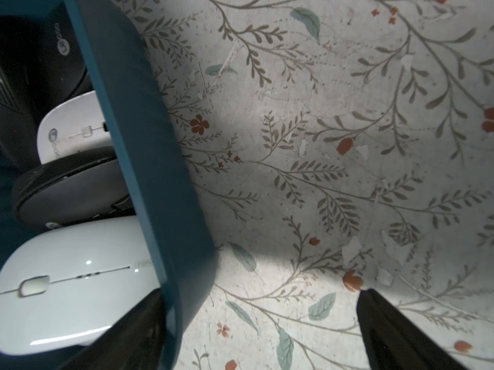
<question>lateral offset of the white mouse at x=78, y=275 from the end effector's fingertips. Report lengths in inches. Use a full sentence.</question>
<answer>Measured left/right from the fingertips, the white mouse at x=78, y=275 sits 4.1 in to the left.</answer>
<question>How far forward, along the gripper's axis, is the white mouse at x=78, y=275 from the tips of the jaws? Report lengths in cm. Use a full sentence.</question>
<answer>Projected onto the approach axis, the distance from the fingertips to the white mouse at x=78, y=275 comes to 1.7 cm.</answer>
